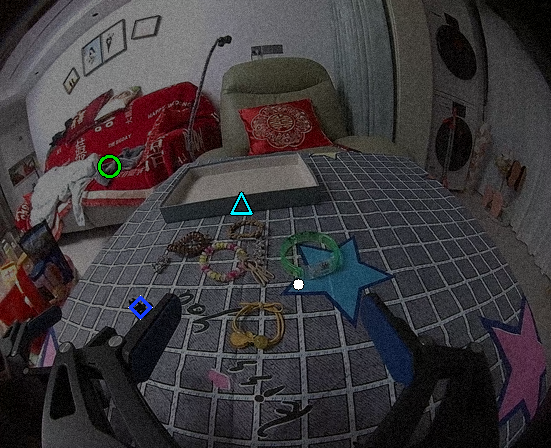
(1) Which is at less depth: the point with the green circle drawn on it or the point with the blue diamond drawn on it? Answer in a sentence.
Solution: In this photo, of the point with the green circle drawn on it and the point with the blue diamond drawn on it, the one closer to the camera is the point with the blue diamond drawn on it.
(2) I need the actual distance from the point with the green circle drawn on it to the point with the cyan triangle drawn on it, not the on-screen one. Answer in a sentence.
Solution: The distance from the point with the green circle drawn on it to the point with the cyan triangle drawn on it is 53.6 inches.
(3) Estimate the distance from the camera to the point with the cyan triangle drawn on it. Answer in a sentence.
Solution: Seen from the camera, the point with the cyan triangle drawn on it lies at a depth of 13.9 inches.
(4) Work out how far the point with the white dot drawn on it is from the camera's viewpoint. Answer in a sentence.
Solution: Looking through the camera, the point with the white dot drawn on it is about 9.3 inches away.
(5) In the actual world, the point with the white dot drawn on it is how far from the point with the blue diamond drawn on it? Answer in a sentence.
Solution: Measured point to point, the point with the white dot drawn on it and the point with the blue diamond drawn on it are 7.3 inches apart.
